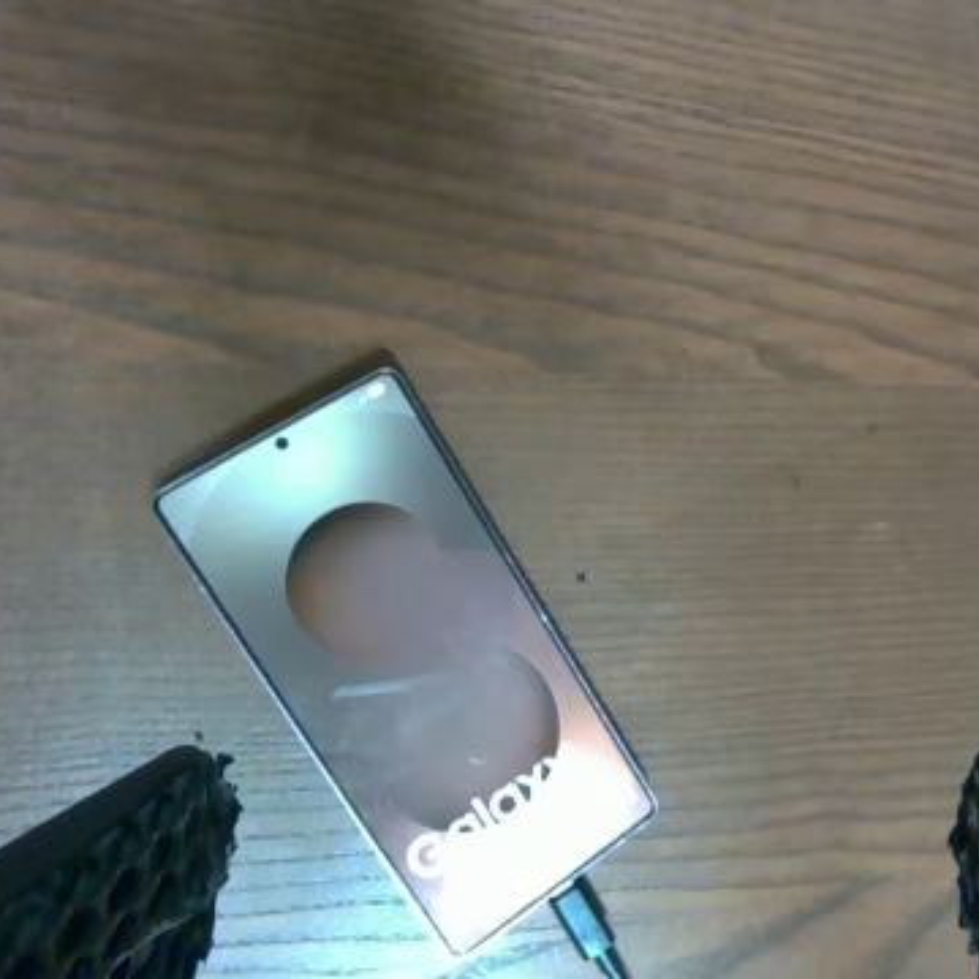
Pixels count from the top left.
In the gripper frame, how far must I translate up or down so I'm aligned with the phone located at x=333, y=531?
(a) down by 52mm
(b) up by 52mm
(a) down by 52mm
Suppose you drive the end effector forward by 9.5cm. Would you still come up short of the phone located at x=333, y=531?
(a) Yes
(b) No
(a) Yes
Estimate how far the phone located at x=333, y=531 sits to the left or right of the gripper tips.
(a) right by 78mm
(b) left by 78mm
(b) left by 78mm
